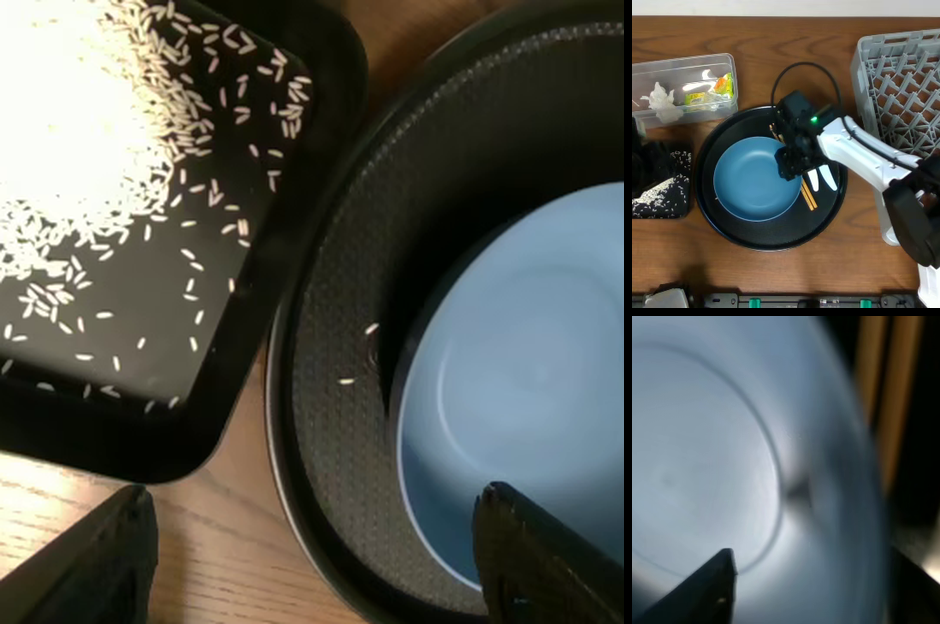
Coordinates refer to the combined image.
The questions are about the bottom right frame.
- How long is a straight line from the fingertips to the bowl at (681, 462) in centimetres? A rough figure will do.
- Approx. 7 cm
